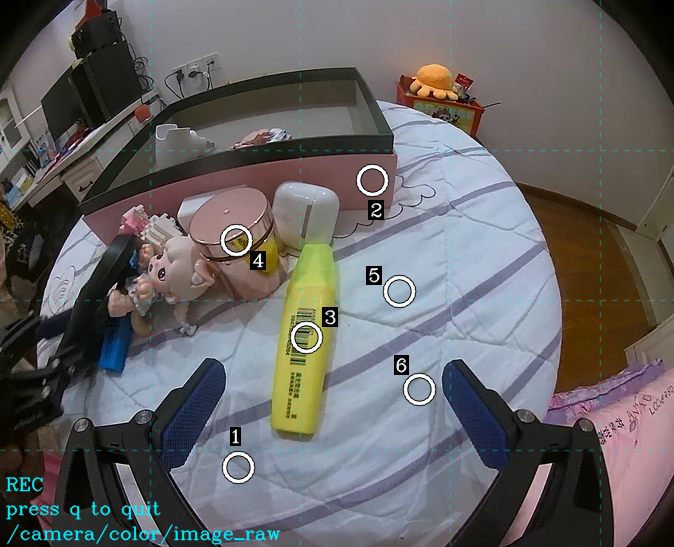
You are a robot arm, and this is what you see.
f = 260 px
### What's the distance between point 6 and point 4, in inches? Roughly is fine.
approximately 4 in

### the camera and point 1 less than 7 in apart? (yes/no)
yes

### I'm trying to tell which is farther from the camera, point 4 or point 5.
point 5

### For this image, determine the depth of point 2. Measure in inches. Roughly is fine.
approximately 6 in

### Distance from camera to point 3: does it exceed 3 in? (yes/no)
yes

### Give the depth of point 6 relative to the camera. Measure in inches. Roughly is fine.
approximately 5 in

